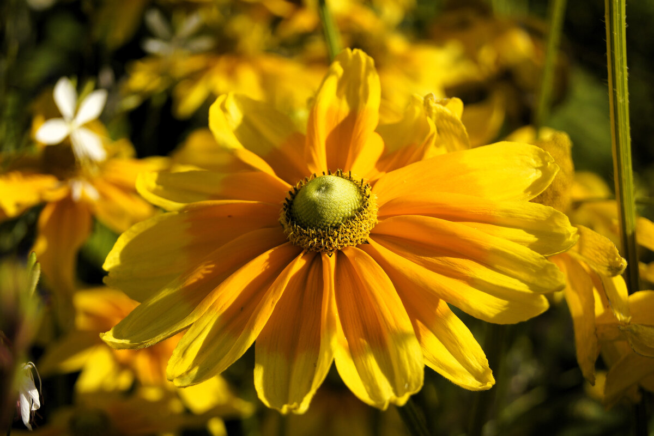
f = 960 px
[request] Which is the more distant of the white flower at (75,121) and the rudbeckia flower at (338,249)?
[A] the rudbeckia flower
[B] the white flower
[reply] B
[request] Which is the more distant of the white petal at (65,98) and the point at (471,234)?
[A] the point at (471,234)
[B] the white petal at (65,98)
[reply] B
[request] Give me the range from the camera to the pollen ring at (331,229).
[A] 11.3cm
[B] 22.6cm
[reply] B
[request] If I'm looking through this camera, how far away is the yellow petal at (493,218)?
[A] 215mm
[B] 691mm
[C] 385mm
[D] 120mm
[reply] A
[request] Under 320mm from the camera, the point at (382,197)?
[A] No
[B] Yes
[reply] B
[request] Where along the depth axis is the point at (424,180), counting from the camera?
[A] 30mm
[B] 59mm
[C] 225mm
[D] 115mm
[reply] C
